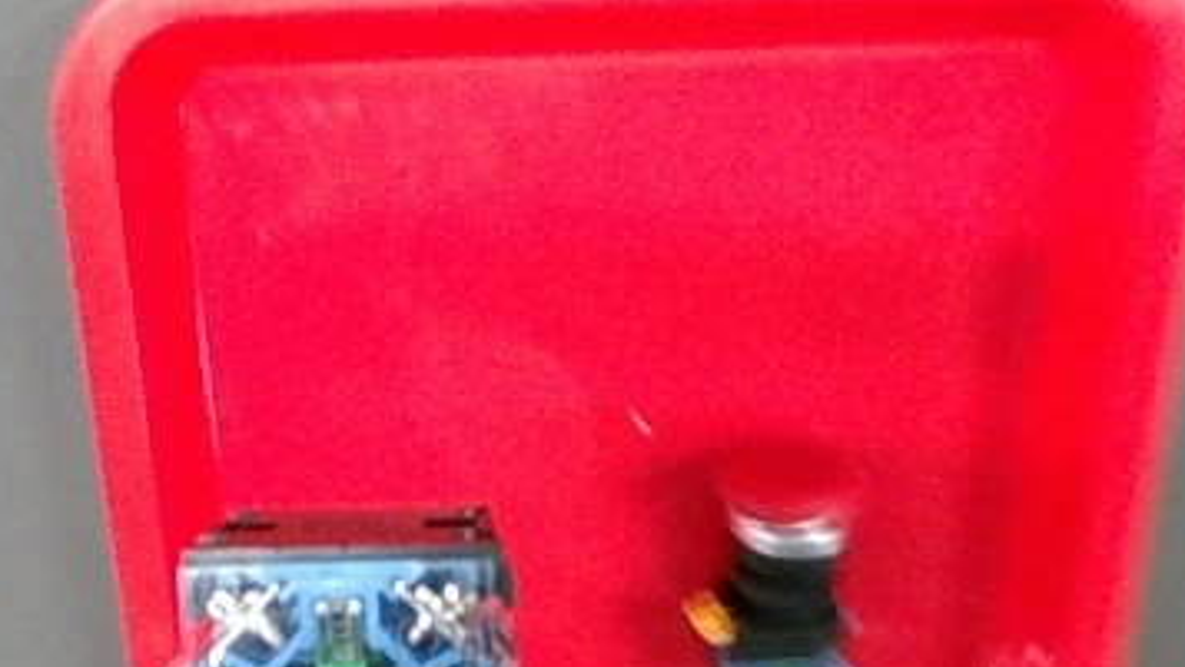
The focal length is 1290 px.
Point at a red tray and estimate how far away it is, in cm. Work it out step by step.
Position in the image: (522, 233)
Opposite edges: (86, 352), (1148, 525)
Span in pixels = sqrt((1148 - 86)**2 + (525 - 352)**2) = 1076 px
Physical span ~ 26.8 cm
Depth = focal length * physical span / span in pixels = 1290 * 26.8 / 1076 = 32.1 cm
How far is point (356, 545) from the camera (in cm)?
14.3
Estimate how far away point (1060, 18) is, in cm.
29.0
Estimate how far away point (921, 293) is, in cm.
33.0
